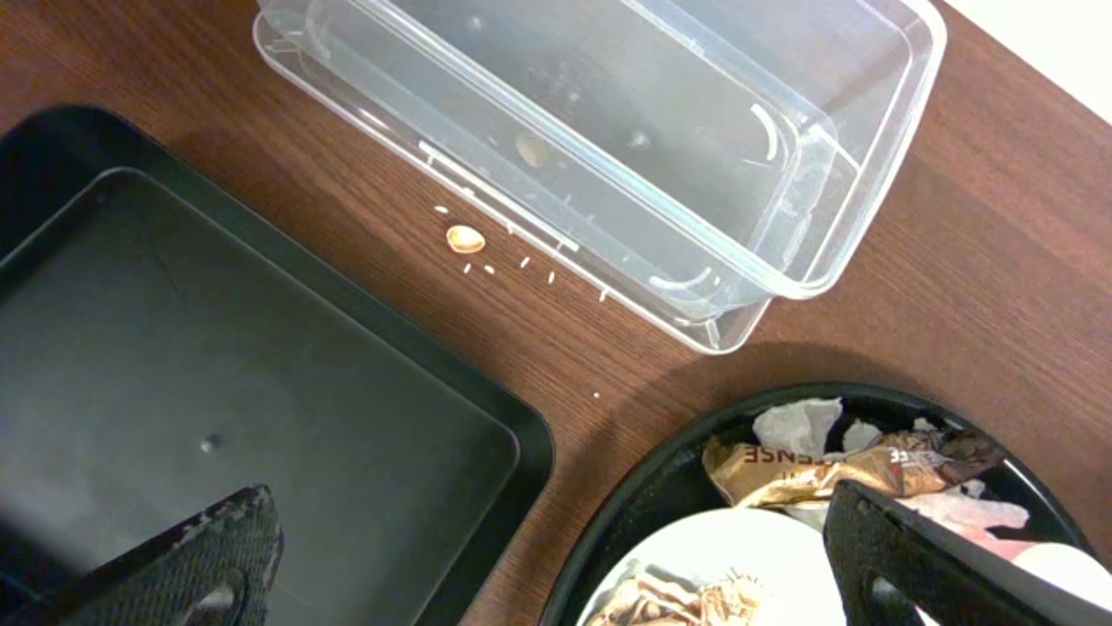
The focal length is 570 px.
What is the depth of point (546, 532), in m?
0.284
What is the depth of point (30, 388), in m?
0.248
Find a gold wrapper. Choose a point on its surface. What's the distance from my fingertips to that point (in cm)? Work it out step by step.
Where the fingertips would meet: at (552, 514), depth: about 9.5 cm
Gold wrapper: at (916, 463), depth: about 28.4 cm
Forward = object depth - fingertip depth = 28.4 - 9.5 = 18.9 cm
Right of the fingertips: about 18.3 cm
Down from the fingertips: about 4.2 cm
Distance = sqrt(forward^2 + right^2 + down^2) = sqrt(18.9^2 + 18.3^2 + 4.2^2) = 26.6 cm
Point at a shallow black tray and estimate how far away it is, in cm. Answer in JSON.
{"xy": [666, 489], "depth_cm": 29.9}
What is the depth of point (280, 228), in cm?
26.7
